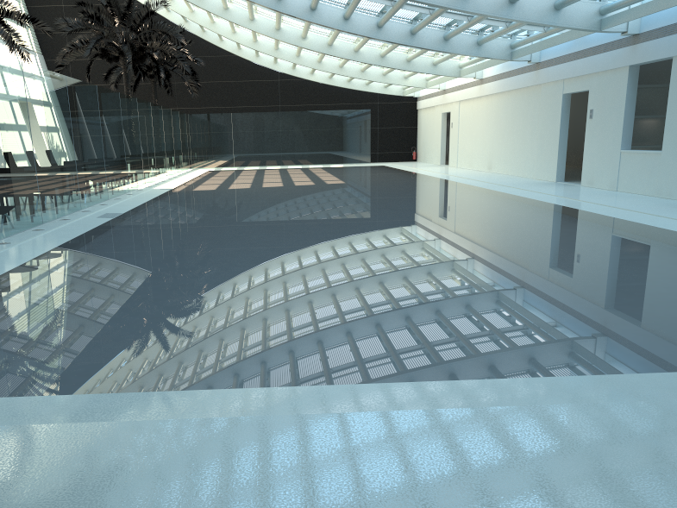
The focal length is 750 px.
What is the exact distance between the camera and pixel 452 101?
33712mm

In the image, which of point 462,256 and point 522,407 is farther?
point 462,256

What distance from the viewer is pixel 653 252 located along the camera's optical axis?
9060 millimetres

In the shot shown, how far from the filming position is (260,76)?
4074 cm

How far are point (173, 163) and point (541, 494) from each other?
30947mm

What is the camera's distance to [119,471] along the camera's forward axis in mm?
3020

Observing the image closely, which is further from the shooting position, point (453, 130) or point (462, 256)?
point (453, 130)

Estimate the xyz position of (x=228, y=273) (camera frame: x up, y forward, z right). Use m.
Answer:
(-0.21, 8.13, -1.19)

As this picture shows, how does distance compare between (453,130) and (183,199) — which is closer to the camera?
(183,199)

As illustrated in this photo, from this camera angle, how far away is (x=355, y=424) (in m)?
3.54

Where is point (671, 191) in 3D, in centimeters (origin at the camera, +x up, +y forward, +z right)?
(117, 1547, 648)

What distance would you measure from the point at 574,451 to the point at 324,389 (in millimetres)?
1483

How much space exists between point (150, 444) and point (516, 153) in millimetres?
23229

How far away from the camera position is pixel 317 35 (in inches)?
1116

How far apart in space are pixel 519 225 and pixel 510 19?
6.56 meters

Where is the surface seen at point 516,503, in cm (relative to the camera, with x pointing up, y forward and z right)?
(-92, 272, 67)

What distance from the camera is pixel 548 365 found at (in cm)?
463

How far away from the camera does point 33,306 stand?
6.61 m

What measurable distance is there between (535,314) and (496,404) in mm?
2270

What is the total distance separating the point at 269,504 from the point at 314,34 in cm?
2702

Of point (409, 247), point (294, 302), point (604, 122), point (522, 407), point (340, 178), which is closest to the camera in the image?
point (522, 407)

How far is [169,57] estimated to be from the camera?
124ft

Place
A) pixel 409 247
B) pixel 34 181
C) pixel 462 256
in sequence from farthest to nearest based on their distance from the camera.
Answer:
pixel 34 181 > pixel 409 247 > pixel 462 256
